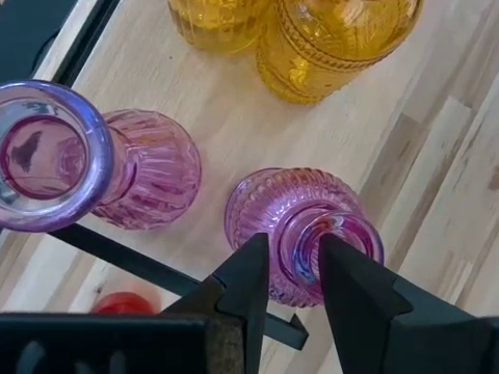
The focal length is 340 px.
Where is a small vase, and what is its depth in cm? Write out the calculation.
Location: (51, 161)
Edge pixels: (73, 92), (73, 221)
Size in pixels = 221 − 92 = 129 px
True size ≈ 3.0 cm
Distance from the camera = focal length × true size / size in pixels = 340 × 3.0 / 129 = 7.9 cm
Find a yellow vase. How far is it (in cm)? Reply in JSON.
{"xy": [329, 36], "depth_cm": 13.9}
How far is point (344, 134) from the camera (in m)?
0.235
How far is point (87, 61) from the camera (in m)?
0.210
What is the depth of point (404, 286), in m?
0.070
